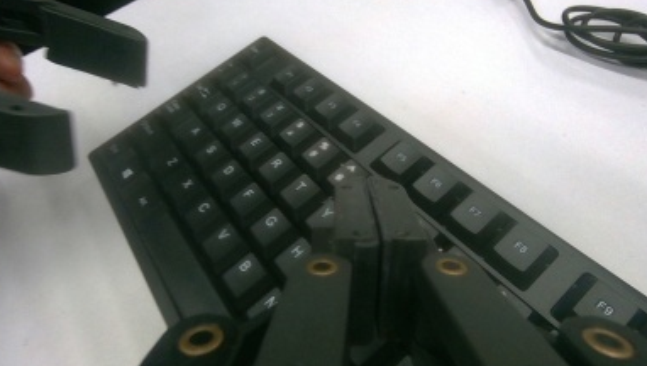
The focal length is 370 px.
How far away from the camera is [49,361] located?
6.34 inches

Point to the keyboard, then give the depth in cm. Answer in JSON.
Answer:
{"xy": [229, 173], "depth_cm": 17.3}

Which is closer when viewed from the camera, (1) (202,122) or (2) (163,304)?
(2) (163,304)

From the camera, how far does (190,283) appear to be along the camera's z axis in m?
0.148

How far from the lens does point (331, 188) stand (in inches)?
6.16

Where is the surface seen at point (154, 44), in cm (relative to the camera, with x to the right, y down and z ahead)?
(-13.6, -11.1, 29.9)

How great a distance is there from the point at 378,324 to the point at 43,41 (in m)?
0.175

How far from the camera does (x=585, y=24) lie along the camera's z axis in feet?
0.647

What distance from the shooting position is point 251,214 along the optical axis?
15.9cm

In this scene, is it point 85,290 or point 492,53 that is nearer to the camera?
point 85,290

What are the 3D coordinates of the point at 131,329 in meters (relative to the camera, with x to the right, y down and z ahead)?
(-0.084, 0.064, 0.162)

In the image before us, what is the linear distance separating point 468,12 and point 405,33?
4.4 cm

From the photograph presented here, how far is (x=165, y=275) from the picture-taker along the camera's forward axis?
0.153 meters

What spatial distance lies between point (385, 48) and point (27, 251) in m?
0.236

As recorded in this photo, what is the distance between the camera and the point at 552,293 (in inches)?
4.55

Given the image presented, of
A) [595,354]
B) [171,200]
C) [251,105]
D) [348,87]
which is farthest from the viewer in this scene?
[348,87]

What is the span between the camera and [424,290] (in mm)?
66

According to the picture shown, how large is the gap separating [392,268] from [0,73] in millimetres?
179
